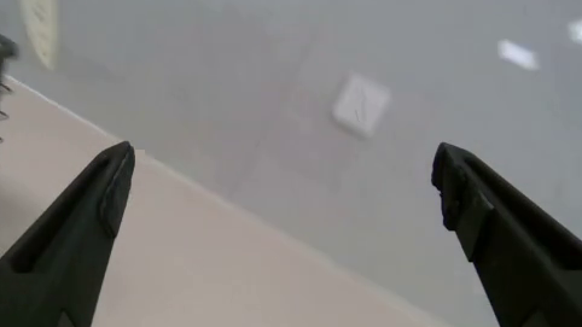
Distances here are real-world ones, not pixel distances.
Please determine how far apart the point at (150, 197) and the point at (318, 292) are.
The real-world distance between the point at (150, 197) and the point at (318, 292) is approximately 0.317 m.
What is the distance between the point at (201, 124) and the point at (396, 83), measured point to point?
Between the point at (201, 124) and the point at (396, 83), the distance is 0.368 m.
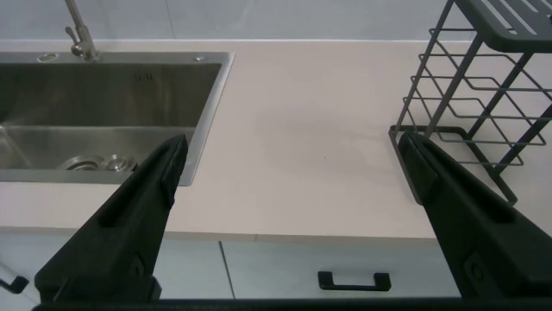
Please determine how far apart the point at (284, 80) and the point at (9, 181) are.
The real-world distance between the point at (284, 80) and the point at (9, 181) is approximately 0.471 m.
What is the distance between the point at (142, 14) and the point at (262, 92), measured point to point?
Between the point at (142, 14) and the point at (262, 92), the distance is 0.420 m.
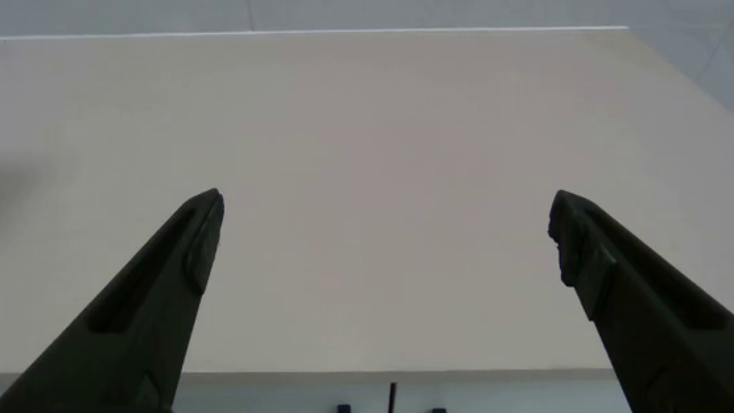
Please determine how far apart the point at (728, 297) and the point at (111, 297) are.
The real-world distance between the point at (728, 297) and the point at (111, 297) is approximately 0.436 m.
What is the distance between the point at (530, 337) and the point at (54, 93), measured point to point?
Between the point at (530, 337) and the point at (54, 93), the distance is 0.607 m.
